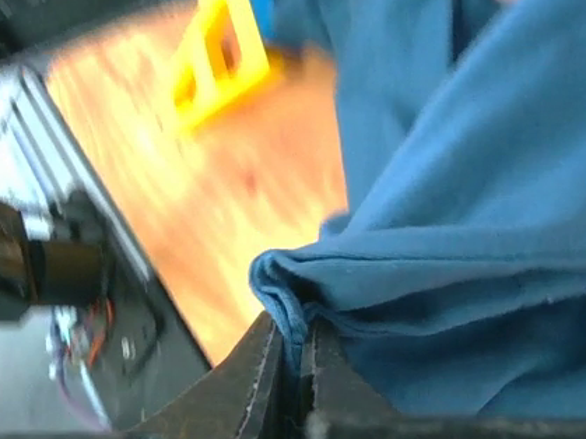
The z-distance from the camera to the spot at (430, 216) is fifteen centimetres.
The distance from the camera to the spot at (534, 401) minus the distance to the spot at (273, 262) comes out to nine centimetres.
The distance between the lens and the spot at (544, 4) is fifteen centimetres.
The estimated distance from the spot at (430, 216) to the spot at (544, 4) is six centimetres.
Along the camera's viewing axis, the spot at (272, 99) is forty-one centimetres out.
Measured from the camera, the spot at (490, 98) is fifteen centimetres away.
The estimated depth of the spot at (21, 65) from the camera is twenty-three centimetres.
